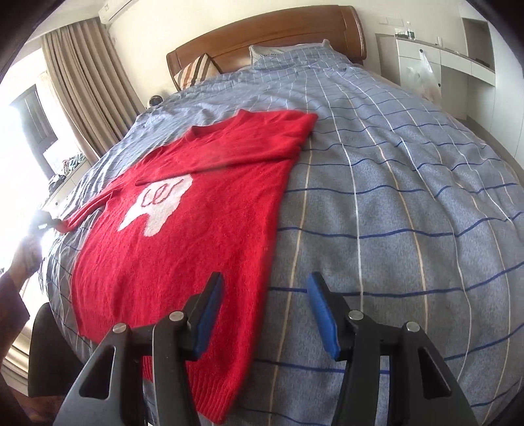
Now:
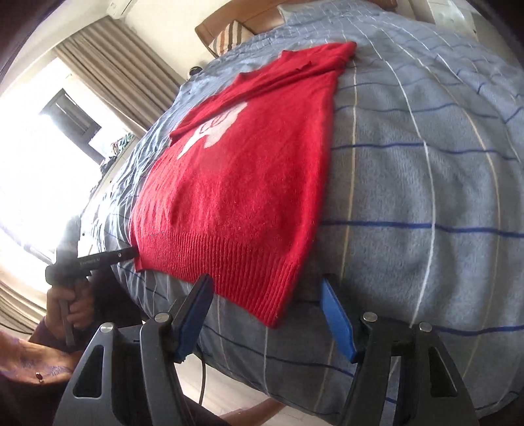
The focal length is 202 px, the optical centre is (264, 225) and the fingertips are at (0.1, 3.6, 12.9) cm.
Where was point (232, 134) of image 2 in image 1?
[171, 229]
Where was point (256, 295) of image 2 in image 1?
[201, 400]
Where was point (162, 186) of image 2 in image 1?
[102, 261]
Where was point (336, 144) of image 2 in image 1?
[274, 284]
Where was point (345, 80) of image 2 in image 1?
[297, 179]
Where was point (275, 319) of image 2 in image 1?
[219, 420]
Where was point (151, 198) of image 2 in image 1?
[92, 270]
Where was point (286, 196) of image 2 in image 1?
[222, 334]
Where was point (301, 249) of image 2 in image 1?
[236, 380]
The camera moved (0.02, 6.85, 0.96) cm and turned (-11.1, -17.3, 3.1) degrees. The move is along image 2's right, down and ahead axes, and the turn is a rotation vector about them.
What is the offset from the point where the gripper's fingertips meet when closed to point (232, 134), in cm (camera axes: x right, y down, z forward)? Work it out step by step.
In image 1: (171, 229)
Lens distortion: too large to triangulate
Estimated depth ≈ 20.5 cm
Right of the camera ≈ -3.6 cm
Down from the camera ≈ -10.0 cm
Offset = (right, down, depth) - fingertips = (-3.6, -10.0, 20.5) - (0.1, 3.6, 12.9) = (-3.7, -13.6, 7.6) cm
Is that point where the fingertips would close? no
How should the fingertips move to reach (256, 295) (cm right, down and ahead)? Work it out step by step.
In image 1: (201, 400)
Lens distortion: too large to triangulate
Estimated depth ≈ 13.3 cm
Right of the camera ≈ -0.6 cm
Down from the camera ≈ 4.8 cm
Offset = (right, down, depth) - fingertips = (-0.6, 4.8, 13.3) - (0.1, 3.6, 12.9) = (-0.7, 1.2, 0.4) cm
Is that point where the fingertips would close? maybe
